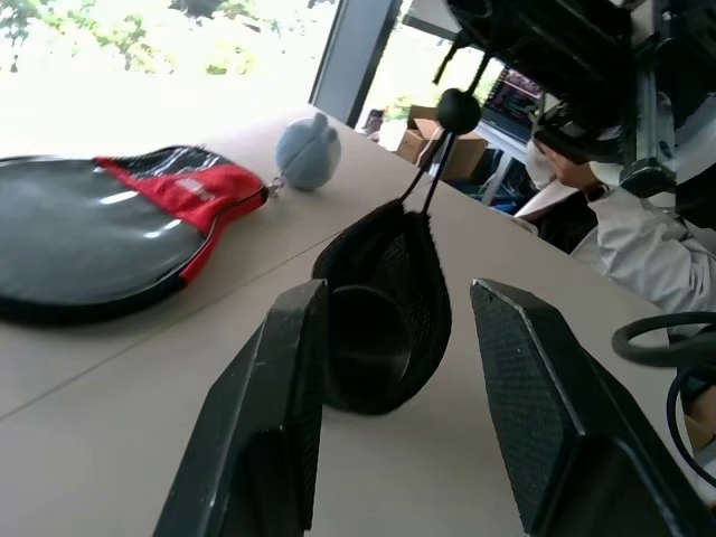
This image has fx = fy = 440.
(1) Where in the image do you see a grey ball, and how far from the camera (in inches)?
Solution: [308, 151], 18.5 inches
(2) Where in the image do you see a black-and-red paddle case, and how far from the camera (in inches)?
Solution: [102, 231], 12.7 inches
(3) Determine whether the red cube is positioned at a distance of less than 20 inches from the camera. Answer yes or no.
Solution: I can't find the red cube in this picture.
